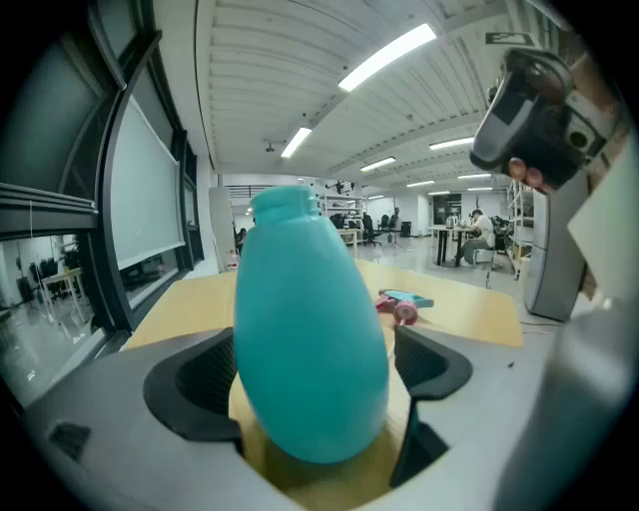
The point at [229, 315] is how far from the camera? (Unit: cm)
approx. 21.4 centimeters
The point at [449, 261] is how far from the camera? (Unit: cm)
approx. 263.2 centimeters
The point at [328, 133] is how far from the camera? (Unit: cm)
approx. 263.2 centimeters
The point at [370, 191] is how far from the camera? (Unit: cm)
approx. 488.9 centimeters
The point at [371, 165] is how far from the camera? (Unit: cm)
approx. 357.0 centimeters
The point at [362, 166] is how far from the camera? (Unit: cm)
approx. 401.2 centimeters
